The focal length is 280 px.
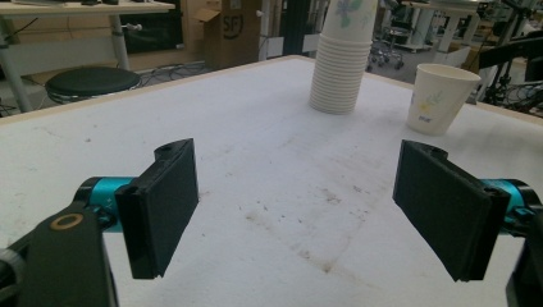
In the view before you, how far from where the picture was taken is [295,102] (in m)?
0.438

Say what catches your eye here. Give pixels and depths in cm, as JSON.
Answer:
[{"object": "single cup", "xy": [441, 97], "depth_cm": 34.5}]

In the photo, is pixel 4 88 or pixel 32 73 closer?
pixel 32 73

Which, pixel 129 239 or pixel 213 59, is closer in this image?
pixel 129 239

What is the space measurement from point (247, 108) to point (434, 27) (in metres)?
4.280

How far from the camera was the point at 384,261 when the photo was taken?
19.6cm

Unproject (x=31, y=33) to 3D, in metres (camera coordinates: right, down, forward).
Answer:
(-1.420, -0.706, 1.632)

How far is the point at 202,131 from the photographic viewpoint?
0.335 m

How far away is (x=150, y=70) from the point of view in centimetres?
251.7

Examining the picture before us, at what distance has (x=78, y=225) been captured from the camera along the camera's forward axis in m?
0.058

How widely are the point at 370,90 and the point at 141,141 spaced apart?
412 millimetres

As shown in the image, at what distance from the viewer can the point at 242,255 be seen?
191 mm

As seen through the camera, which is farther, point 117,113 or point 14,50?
point 14,50

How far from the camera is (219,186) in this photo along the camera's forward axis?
0.824 feet

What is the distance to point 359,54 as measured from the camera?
371mm

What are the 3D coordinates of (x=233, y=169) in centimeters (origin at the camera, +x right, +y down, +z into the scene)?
(-3.7, 1.6, 27.4)

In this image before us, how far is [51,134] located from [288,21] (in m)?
1.367

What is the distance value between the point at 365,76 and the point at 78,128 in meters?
0.541
